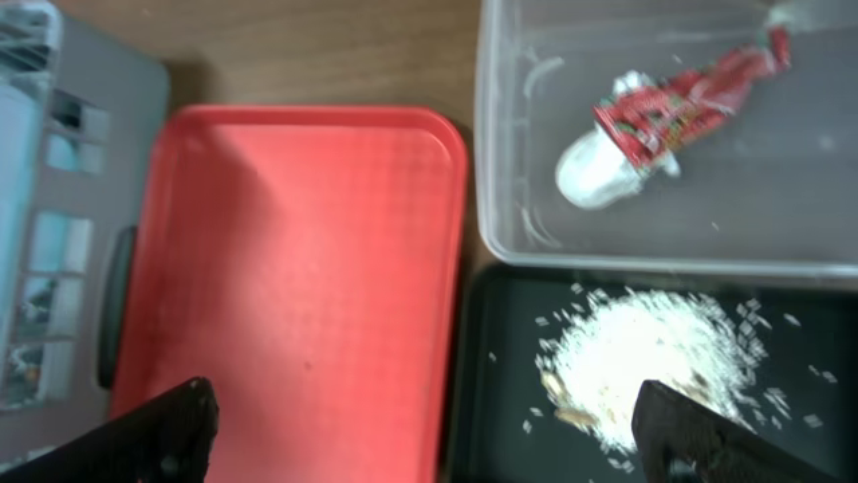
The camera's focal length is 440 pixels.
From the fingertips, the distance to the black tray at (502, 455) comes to 25.9 cm.
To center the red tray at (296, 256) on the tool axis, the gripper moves 11.1 cm to the left and 9.6 cm down.
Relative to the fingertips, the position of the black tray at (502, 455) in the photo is lower.
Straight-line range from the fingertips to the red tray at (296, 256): 29.7 cm.
